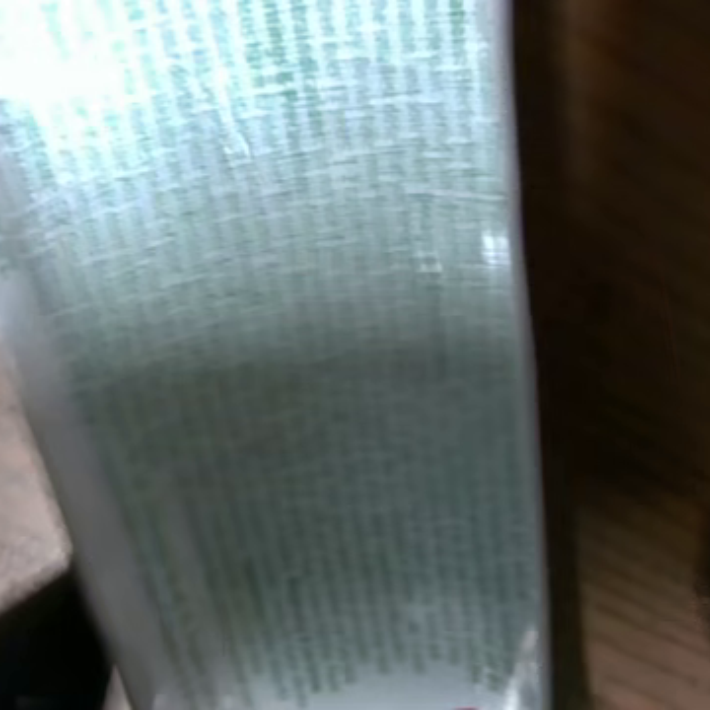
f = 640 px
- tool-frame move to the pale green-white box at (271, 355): 16 mm to the left, 38 mm up, 0 mm forward
